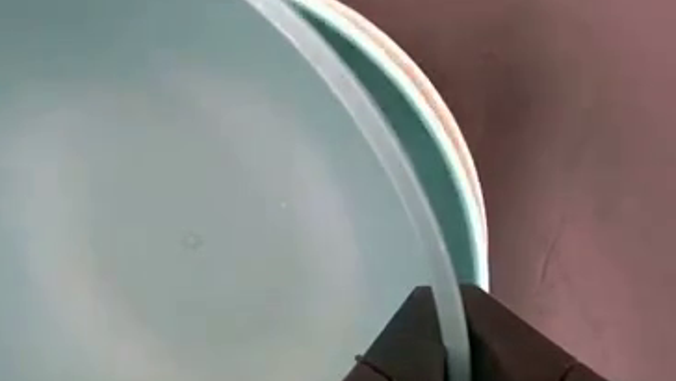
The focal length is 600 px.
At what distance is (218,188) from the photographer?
0.135 metres

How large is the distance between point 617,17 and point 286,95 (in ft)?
0.479

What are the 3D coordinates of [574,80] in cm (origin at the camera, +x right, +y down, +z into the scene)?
(8.7, -4.0, 21.4)

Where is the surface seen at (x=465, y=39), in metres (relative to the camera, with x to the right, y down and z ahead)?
(0.047, -0.055, 0.221)

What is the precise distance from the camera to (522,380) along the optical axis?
0.067 m

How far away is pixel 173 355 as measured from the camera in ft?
0.486

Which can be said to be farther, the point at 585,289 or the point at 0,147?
the point at 585,289

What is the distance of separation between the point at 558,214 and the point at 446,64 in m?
0.072

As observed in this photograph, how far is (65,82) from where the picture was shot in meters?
0.132

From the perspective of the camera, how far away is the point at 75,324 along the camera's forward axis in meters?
0.150

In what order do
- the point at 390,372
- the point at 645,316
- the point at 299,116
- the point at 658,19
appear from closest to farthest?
1. the point at 390,372
2. the point at 299,116
3. the point at 658,19
4. the point at 645,316

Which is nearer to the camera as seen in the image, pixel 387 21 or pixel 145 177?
pixel 145 177

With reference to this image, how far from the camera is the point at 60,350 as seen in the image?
15.0 cm

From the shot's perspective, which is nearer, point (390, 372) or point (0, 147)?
point (390, 372)

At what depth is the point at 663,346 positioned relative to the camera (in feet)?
0.750

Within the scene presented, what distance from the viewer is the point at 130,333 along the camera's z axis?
0.150 metres

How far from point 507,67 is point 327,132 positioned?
0.124 metres

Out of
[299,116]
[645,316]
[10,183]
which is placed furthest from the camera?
[645,316]

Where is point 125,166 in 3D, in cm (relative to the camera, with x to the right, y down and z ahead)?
(-4.7, -0.5, 13.8)

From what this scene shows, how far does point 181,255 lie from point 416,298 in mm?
68

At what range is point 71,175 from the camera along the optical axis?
5.57 inches

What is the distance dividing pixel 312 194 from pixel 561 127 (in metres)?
0.130

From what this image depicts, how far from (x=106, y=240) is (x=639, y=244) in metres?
0.187
